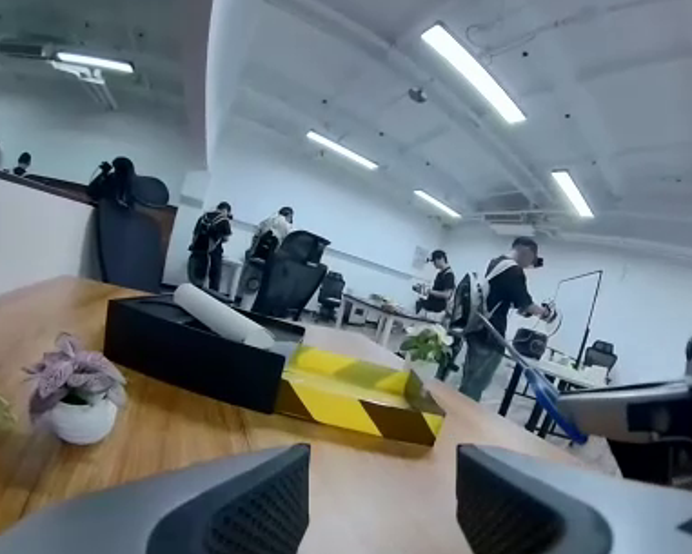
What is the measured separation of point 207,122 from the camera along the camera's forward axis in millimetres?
2753

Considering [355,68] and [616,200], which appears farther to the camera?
[616,200]

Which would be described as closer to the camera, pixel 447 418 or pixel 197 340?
pixel 197 340

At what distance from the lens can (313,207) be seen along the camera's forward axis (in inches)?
203.88

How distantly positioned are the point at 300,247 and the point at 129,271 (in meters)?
0.85

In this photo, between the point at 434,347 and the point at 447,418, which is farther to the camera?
the point at 434,347

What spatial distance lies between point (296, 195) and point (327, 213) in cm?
66.5

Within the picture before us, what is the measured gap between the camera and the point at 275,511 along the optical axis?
63mm

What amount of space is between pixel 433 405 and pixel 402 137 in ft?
15.53

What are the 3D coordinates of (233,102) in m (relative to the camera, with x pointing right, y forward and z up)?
(-1.882, 4.163, 2.899)

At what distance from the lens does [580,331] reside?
7.431 feet

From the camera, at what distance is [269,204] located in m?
4.88

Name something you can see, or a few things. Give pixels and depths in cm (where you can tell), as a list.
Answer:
- small pink potted plant (75, 389)
- box (198, 351): 31.1 cm

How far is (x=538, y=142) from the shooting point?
3.27m

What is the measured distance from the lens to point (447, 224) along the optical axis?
5924 millimetres

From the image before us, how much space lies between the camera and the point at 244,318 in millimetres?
360

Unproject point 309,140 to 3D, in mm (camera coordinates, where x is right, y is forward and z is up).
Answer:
(-692, 4915, 2507)

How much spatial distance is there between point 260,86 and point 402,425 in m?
4.82
